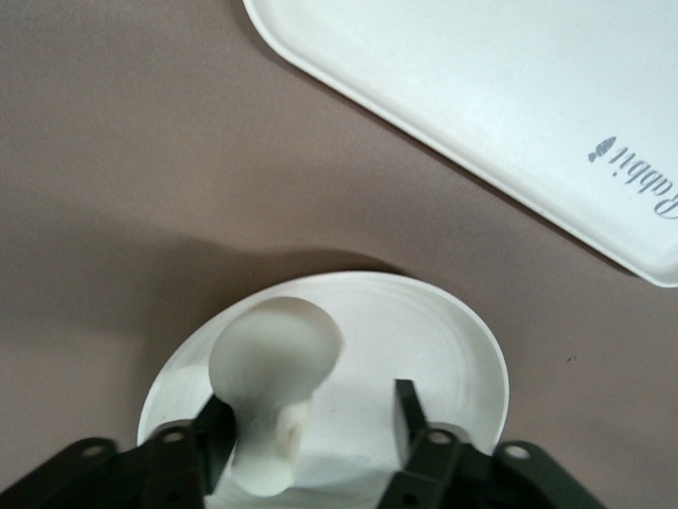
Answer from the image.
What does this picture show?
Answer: A black two-fingered gripper is over a round white plate holding a pale mushroom-shaped object, with a white tray nearby on a brownish surface.
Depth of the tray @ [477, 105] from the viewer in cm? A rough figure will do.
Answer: 18 centimetres
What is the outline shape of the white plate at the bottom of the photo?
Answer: Round
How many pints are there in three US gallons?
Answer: There are 24 pints in three US gallons.
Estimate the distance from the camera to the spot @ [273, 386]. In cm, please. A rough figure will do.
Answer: 13 centimetres
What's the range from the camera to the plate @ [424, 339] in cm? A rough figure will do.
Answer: 22 centimetres
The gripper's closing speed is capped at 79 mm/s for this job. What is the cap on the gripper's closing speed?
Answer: 79 mm/s
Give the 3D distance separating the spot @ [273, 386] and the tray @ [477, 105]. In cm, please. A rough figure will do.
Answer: 15 centimetres
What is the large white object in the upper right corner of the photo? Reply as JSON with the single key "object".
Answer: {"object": "tray"}
